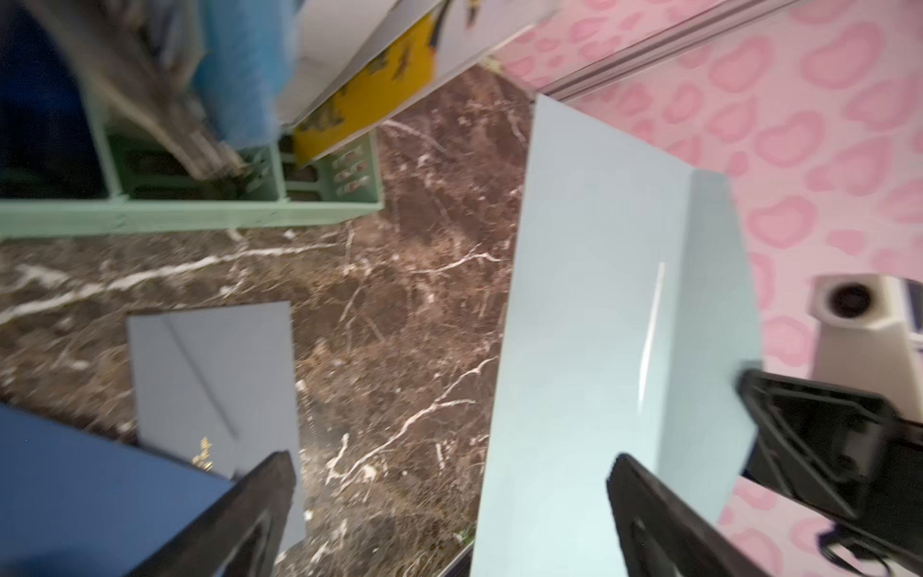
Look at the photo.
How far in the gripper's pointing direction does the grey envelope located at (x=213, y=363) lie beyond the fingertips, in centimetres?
Around 14.7 cm to go.
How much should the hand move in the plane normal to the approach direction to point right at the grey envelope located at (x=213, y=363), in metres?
Move the gripper 0.194 m left and 0.083 m down.
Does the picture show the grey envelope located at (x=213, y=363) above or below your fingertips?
In the picture, the grey envelope located at (x=213, y=363) is above the fingertips.
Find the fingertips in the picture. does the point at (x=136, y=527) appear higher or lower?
The point at (x=136, y=527) is lower in the picture.
